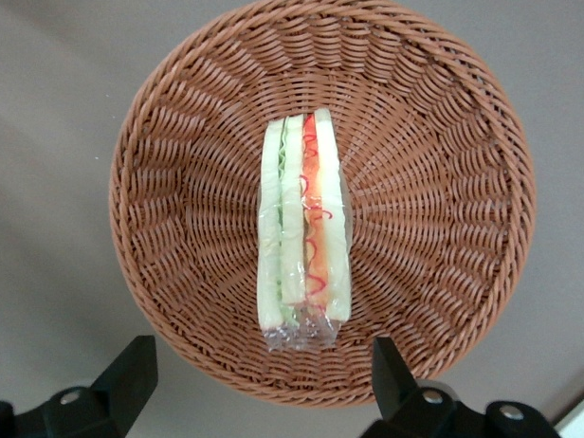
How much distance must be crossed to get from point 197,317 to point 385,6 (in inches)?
10.19

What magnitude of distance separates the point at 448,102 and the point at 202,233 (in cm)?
20.9

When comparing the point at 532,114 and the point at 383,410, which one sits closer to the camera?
the point at 383,410

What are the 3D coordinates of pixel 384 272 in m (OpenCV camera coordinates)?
(0.074, 0.043, 0.295)

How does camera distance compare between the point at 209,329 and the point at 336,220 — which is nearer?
the point at 336,220

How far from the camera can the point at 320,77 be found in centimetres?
27.4

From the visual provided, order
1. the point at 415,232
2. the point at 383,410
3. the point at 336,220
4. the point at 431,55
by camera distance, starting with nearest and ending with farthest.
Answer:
the point at 383,410
the point at 336,220
the point at 431,55
the point at 415,232

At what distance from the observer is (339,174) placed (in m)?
0.219

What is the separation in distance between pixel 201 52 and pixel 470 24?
0.195m

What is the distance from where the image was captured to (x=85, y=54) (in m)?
0.298

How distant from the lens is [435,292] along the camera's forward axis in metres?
0.290

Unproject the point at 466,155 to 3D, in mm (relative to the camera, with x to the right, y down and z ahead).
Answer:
(124, -45, 259)

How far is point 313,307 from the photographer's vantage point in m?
0.189

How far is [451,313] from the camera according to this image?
0.270 meters

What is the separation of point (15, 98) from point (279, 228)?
26.9 centimetres

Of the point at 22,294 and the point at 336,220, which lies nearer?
the point at 336,220

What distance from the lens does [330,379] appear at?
28.7 centimetres

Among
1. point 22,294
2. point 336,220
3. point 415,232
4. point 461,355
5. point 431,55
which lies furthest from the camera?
point 22,294

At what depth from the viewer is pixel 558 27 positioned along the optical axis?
0.864ft

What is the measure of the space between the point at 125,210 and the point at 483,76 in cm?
25.3

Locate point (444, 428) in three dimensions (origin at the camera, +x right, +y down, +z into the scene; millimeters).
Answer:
(39, 53, 92)

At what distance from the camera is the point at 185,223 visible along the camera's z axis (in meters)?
0.308

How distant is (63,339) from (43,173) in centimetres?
16.1
